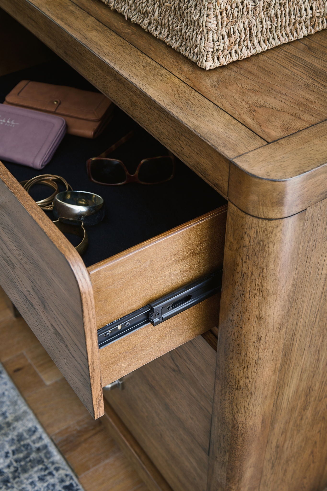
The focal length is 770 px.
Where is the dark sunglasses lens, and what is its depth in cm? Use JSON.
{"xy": [107, 171], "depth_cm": 116.5}
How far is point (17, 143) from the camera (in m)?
1.218
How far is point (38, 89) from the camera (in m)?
1.338
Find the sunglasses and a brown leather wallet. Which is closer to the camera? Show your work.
Sunglasses: at (120, 172), depth ≈ 116.3 cm
Brown leather wallet: at (65, 105), depth ≈ 129.3 cm
Comparison: 116.3 < 129.3
Closer: sunglasses
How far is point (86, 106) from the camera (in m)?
1.282
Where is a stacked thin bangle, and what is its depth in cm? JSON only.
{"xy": [48, 182], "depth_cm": 118.5}
